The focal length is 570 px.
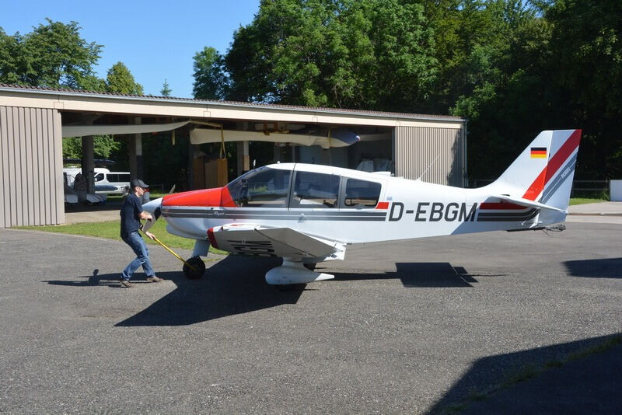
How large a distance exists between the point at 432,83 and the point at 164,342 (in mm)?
43081

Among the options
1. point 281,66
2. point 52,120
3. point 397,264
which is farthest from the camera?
point 281,66

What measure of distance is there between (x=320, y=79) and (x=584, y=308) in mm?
37244

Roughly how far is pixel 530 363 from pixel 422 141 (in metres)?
25.2

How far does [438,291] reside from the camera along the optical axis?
29.6ft

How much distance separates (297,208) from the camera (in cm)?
930

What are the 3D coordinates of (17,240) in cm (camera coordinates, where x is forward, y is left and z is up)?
(1497, 777, -88)

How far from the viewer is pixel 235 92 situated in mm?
47656

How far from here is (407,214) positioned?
9.45 meters

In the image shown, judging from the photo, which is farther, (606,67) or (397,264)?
(606,67)

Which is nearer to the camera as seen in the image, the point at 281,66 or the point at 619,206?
the point at 619,206

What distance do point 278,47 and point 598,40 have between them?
22402 millimetres

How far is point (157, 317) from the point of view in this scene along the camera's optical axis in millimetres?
7617

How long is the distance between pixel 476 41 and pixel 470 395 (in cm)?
5257

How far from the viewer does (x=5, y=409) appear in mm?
4711

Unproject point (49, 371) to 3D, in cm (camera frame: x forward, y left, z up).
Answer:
(561, 260, -163)

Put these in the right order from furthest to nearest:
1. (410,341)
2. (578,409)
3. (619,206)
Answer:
1. (619,206)
2. (410,341)
3. (578,409)

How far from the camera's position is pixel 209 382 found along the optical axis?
17.3ft

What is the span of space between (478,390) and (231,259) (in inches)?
317

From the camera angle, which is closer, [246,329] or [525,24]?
[246,329]

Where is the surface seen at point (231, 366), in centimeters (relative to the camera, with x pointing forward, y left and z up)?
(572, 81, -161)

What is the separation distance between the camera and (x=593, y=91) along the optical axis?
3198 centimetres

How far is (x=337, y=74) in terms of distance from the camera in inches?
1642
